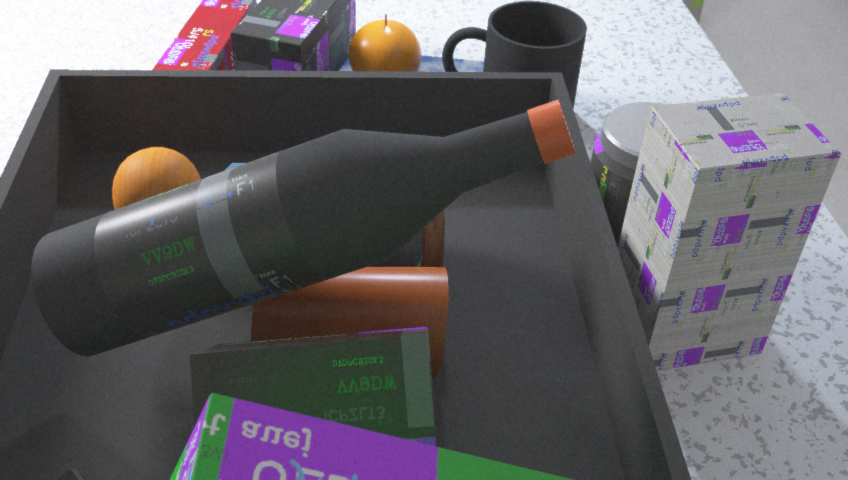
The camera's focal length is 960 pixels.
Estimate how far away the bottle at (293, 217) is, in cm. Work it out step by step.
Actual span ≈ 30.2 cm
Endpoints: (37, 303), (567, 127)
Span in pixels = sqrt((567 - 37)^2 + (303 - 127)^2) = 558 px
Depth = focal length * actual span / span in pixels = 960 * 30.2 / 558 = 52.0 cm
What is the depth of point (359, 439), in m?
0.351
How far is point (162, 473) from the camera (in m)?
0.548
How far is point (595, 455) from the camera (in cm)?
57.1
